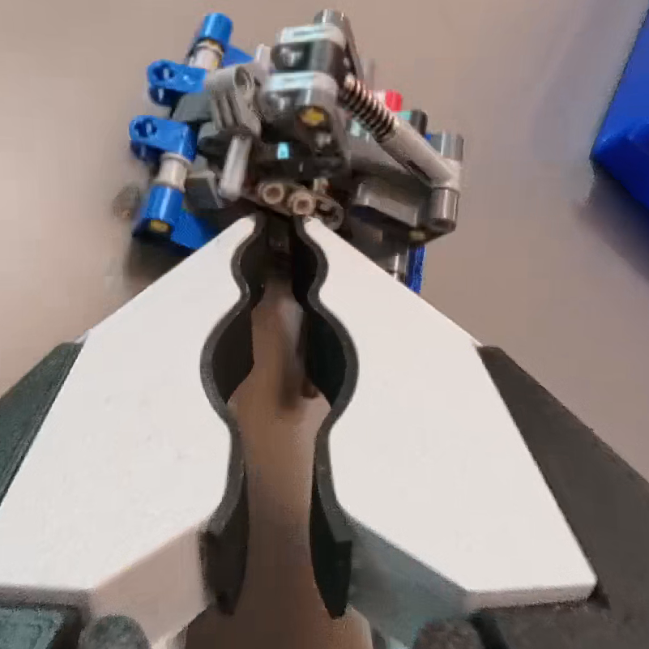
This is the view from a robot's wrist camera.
From the viewpoint of this photo, the spot at pixel (125,561) is 2.6 inches away.
The distance between the camera and the spot at pixel (183,563) comes out to 2.8 inches.
Seen from the camera, the spot at pixel (445,387) lies at a depth of 3.5 inches.
The distance between the lens and the spot at pixel (177,216) is 5.5 inches.
Going straight from the spot at pixel (183,563) to the spot at pixel (177,216) covers 3.4 inches.
